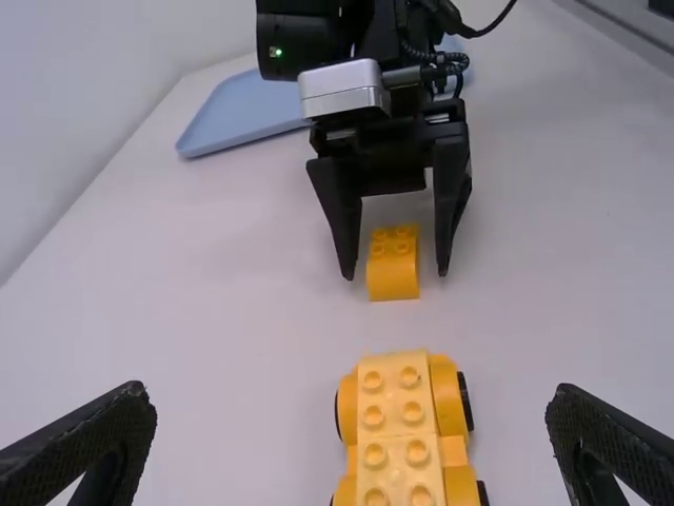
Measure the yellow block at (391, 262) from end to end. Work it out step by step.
Physical size ~ 4.8 cm
Opposite edges: (391, 228), (393, 300)
Apparent size = sqrt((393 - 391)**2 + (300 - 228)**2) = 72 px
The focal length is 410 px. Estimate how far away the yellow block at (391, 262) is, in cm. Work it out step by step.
Distance from the camera = focal length * physical size / apparent size = 410 * 4.8 / 72 = 27.3 cm
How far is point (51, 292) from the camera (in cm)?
38.6
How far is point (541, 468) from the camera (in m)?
0.172
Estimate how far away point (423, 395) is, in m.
0.168
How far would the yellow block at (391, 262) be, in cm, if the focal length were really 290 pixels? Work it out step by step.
Distance from the camera = focal length * physical size / apparent size = 290 * 4.8 / 72 = 19.3 cm
